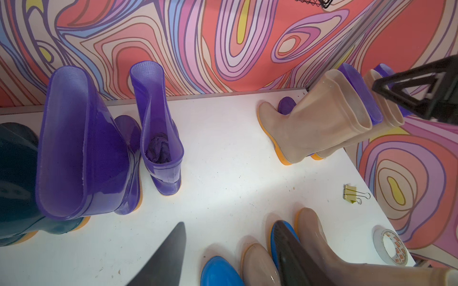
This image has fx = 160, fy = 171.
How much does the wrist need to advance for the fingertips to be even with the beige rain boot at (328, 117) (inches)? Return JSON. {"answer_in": 11.5}
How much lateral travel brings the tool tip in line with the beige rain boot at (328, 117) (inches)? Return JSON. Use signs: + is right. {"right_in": 9.0}
